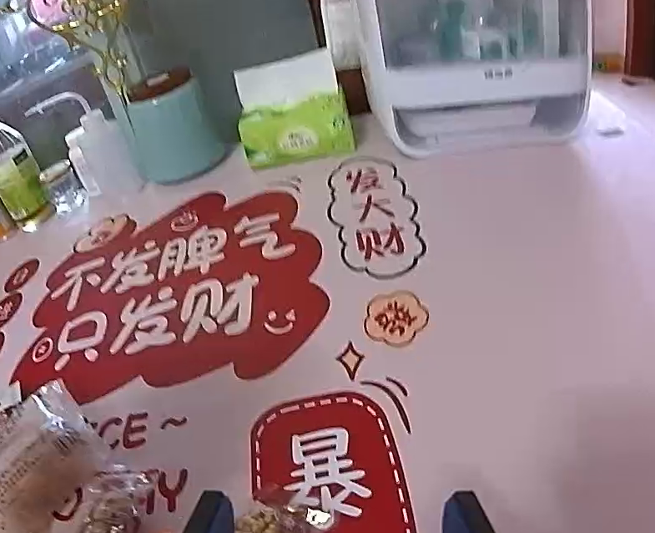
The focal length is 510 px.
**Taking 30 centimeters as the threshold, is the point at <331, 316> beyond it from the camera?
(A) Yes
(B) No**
(A)

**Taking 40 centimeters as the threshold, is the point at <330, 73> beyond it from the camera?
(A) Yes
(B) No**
(A)

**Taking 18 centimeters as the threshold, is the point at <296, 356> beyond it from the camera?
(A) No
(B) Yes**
(B)

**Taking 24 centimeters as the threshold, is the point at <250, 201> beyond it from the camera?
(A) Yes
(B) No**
(A)

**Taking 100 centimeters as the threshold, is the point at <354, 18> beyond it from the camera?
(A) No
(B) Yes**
(A)

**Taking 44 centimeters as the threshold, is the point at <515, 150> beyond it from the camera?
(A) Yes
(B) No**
(A)

